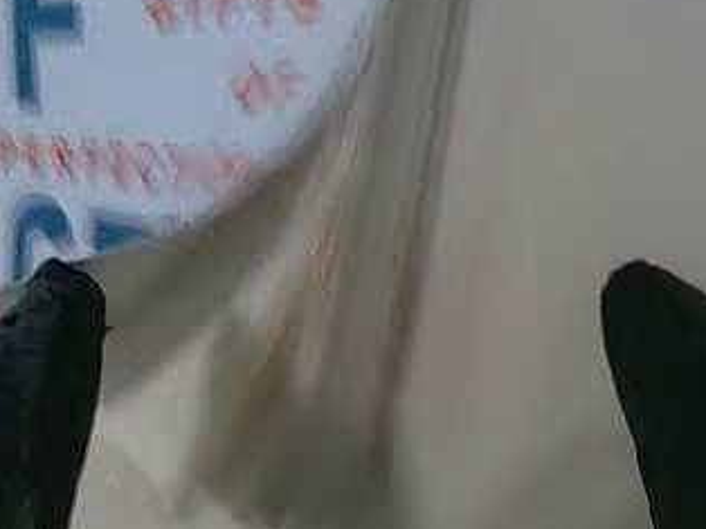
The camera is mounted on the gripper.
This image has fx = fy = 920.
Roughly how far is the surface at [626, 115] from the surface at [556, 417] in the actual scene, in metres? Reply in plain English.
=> Measured in 3D, the distance from the surface at [626, 115] to the surface at [556, 417] is 0.040 m.
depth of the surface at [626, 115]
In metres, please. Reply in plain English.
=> The distance between the lens and the surface at [626, 115] is 0.123 m.
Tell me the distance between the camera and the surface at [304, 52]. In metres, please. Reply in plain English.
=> In this image, the depth of the surface at [304, 52] is roughly 0.130 m.
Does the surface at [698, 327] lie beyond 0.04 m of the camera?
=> Yes
